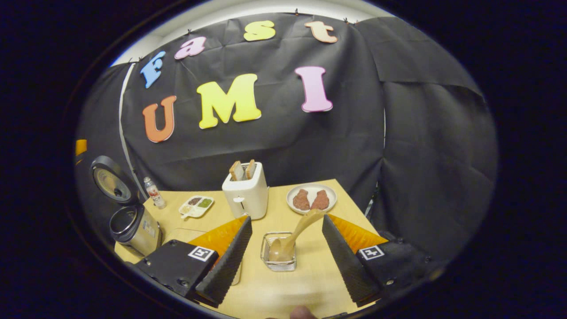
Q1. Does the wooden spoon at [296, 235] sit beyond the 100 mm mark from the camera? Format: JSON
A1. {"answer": true}

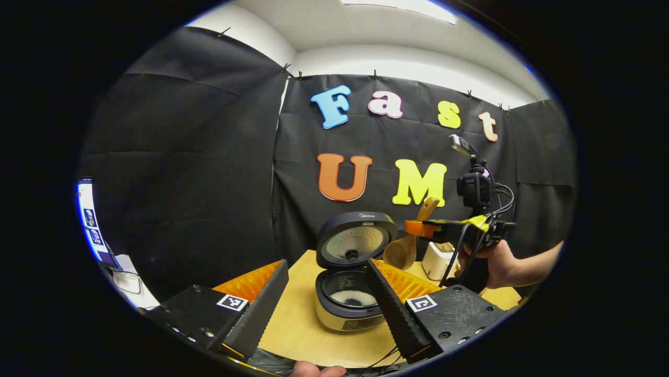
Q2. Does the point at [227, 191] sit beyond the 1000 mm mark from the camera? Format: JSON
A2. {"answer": false}

